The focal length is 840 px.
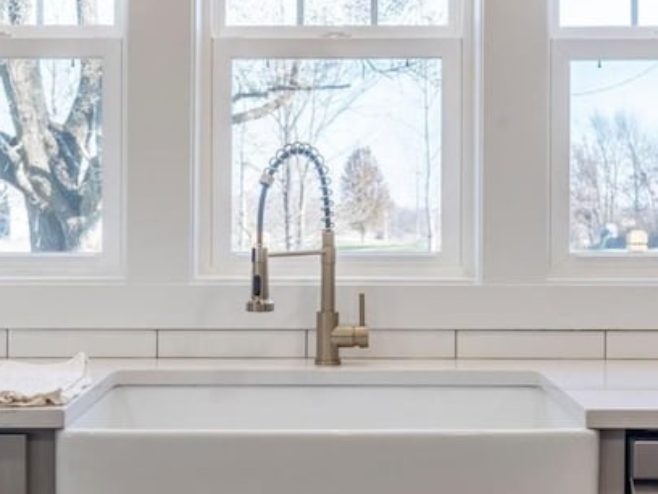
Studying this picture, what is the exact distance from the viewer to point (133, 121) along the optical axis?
2.02 metres

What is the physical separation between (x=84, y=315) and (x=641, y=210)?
4.55ft

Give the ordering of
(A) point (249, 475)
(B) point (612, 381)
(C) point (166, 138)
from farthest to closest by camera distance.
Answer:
(C) point (166, 138) → (B) point (612, 381) → (A) point (249, 475)

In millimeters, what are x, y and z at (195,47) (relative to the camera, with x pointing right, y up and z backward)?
(-321, 481, -2035)

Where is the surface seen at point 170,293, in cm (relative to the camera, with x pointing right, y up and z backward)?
(-38, -11, -201)

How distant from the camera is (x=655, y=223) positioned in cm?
210

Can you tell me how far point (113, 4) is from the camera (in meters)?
2.12

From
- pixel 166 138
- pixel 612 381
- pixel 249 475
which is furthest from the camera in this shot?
pixel 166 138

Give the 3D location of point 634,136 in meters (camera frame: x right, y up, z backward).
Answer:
(0.76, 0.28, -2.10)

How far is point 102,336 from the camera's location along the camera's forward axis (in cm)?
202

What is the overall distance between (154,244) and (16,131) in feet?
1.56

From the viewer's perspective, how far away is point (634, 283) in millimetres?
2007

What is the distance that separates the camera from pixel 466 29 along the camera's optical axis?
2.08 meters

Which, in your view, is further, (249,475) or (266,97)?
(266,97)

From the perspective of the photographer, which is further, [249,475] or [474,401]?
[474,401]

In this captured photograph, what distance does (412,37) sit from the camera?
2102mm

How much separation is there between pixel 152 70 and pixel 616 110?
3.76 ft

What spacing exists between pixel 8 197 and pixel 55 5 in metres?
0.50

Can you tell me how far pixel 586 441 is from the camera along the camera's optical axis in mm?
1388

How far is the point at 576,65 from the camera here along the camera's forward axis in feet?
6.83

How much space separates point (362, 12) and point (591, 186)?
2.37 feet

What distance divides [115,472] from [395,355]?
2.69 feet
